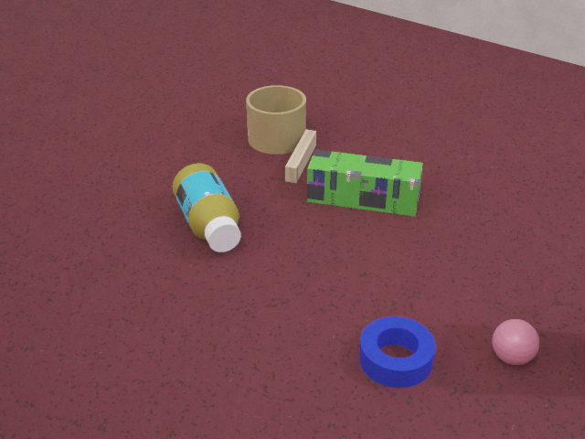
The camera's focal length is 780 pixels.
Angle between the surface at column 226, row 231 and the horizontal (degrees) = 90
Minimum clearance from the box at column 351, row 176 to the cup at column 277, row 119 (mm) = 64
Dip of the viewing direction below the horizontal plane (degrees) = 37
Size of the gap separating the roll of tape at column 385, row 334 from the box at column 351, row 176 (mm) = 161
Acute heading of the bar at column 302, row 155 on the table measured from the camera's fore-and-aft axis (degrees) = 17
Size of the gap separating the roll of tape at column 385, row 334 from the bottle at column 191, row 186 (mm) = 153
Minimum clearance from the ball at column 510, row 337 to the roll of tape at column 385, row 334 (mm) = 45
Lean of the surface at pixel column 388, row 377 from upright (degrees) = 0
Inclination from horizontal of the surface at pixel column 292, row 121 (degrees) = 90
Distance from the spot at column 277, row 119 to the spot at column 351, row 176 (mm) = 123
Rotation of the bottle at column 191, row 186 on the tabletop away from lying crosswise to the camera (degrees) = 68
